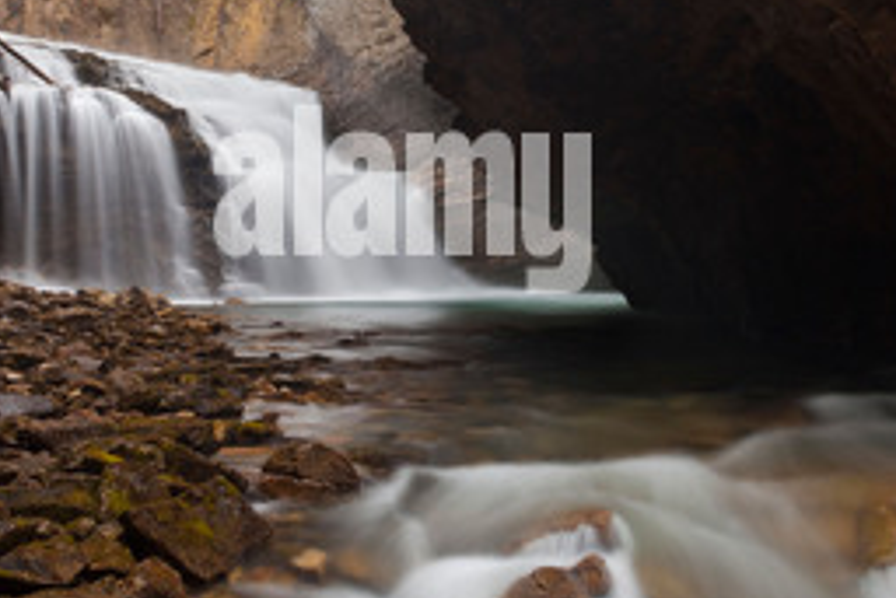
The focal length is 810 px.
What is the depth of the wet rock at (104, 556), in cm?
326.0
